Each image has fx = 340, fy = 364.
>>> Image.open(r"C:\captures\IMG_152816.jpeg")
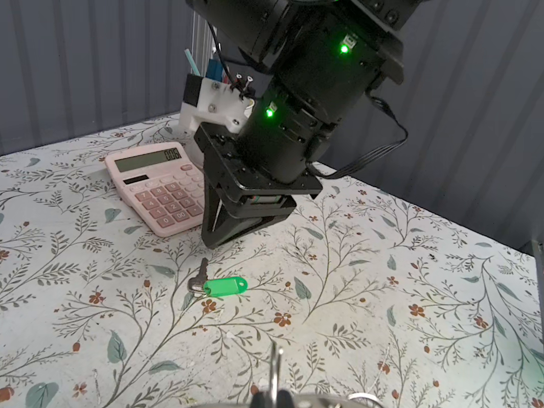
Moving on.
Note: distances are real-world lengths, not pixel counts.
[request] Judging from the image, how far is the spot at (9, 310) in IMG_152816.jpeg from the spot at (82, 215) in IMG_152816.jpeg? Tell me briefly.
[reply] They're about 6 in apart.
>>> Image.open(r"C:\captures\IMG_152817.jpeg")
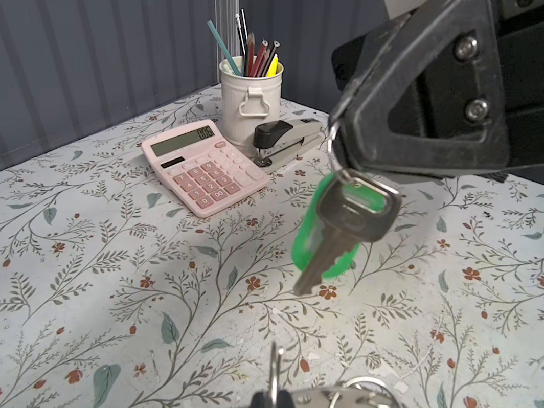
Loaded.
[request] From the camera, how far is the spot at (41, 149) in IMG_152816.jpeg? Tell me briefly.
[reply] Somewhere near 21 in.
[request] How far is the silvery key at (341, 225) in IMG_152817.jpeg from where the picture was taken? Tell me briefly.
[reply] Maybe 4 in.
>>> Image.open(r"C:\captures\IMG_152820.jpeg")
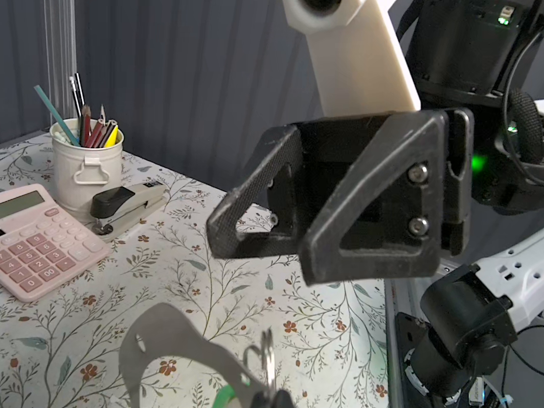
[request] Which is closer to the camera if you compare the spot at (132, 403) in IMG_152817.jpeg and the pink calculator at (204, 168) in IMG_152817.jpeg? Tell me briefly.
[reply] The spot at (132, 403) in IMG_152817.jpeg, I think.
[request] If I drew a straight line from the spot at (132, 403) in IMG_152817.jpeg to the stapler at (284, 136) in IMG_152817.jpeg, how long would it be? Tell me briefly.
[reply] They're about 14 in apart.
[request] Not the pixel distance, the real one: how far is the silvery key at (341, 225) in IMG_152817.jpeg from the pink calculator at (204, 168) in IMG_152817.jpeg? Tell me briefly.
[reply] Just about 15 in.
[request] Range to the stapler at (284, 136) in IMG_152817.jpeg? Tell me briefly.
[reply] That's 20 in.
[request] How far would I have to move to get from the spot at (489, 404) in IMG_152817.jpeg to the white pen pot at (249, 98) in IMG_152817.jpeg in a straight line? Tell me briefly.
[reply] Roughly 16 in.
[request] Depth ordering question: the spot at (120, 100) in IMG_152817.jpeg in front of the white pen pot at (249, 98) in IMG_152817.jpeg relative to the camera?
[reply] no
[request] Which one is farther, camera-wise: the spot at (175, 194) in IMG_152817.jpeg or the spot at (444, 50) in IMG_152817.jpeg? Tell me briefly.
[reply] The spot at (175, 194) in IMG_152817.jpeg is more distant.
